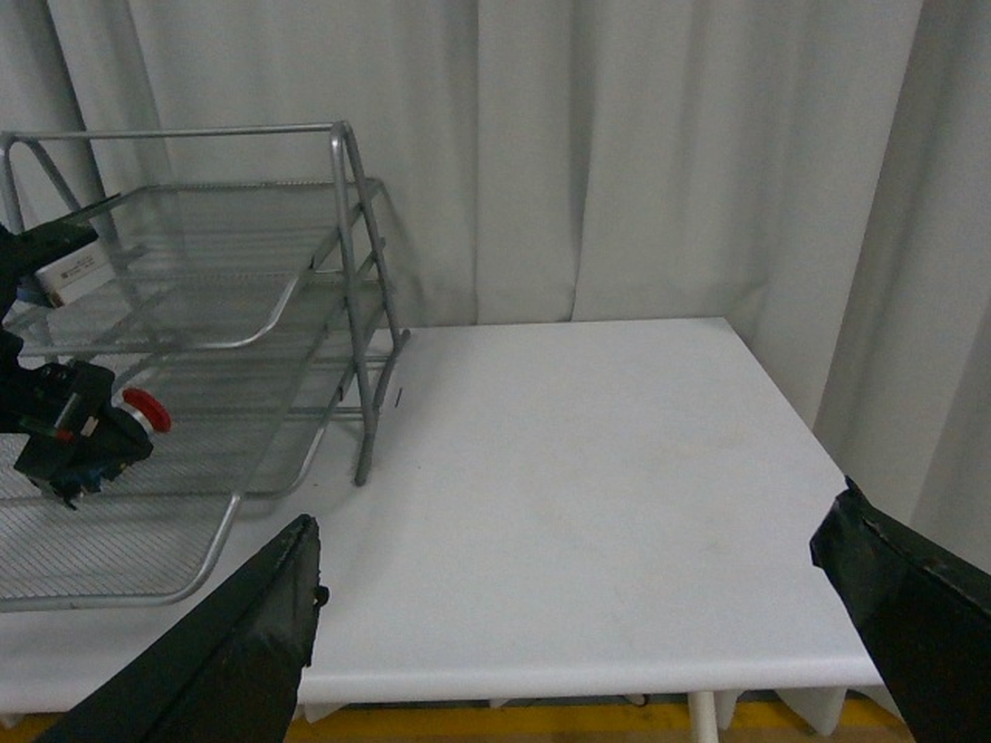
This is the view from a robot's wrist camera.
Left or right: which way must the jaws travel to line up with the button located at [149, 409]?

Left.

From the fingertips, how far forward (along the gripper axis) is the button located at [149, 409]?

9.9 inches from the fingertips.

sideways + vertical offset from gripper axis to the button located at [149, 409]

It's 9.0 inches left and 5.6 inches down.

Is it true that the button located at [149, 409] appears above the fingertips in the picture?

Yes.

